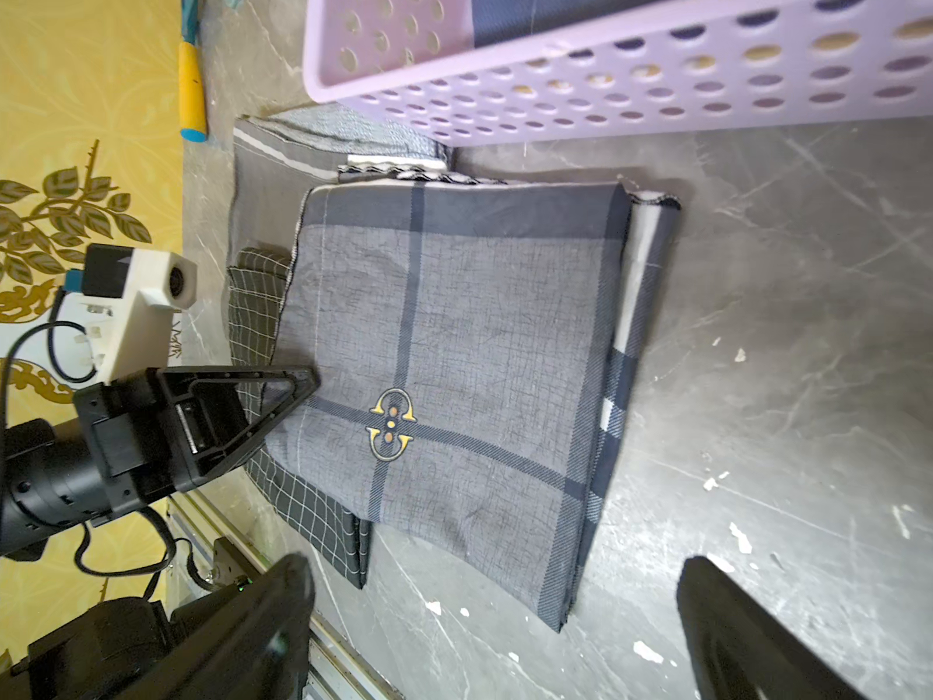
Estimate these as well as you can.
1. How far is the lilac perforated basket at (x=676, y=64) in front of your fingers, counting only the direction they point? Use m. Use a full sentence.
Only counting the approach direction, the lilac perforated basket at (x=676, y=64) is forward of the fingertip plane by 0.077 metres.
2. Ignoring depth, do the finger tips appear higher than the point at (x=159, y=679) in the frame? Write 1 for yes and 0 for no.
1.
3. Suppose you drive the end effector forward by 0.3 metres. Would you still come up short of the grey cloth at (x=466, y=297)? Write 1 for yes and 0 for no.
0
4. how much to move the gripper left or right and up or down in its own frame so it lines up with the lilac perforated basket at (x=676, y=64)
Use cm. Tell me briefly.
You'd move 5.5 centimetres right and 10.7 centimetres up.
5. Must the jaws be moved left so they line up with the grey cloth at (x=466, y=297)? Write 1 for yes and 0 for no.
1
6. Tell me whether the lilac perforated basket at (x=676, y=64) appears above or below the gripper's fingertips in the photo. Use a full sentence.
The lilac perforated basket at (x=676, y=64) appears above the gripper's fingertips in the photo.
